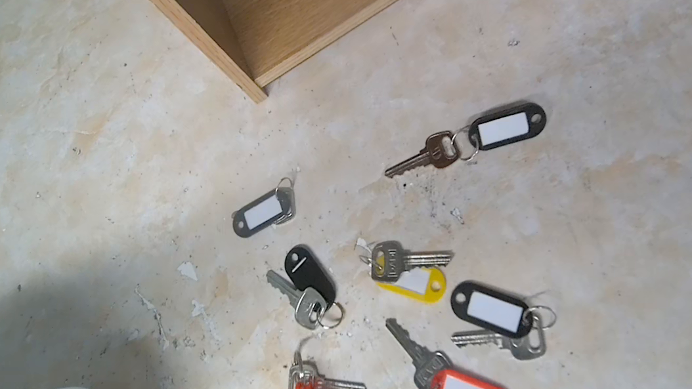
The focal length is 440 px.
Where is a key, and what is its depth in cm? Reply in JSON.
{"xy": [440, 152], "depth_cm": 30.4}
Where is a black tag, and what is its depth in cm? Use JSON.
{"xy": [304, 269], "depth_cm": 31.1}
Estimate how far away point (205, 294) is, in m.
0.334
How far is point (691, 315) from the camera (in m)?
0.237
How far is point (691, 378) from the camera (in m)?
0.230
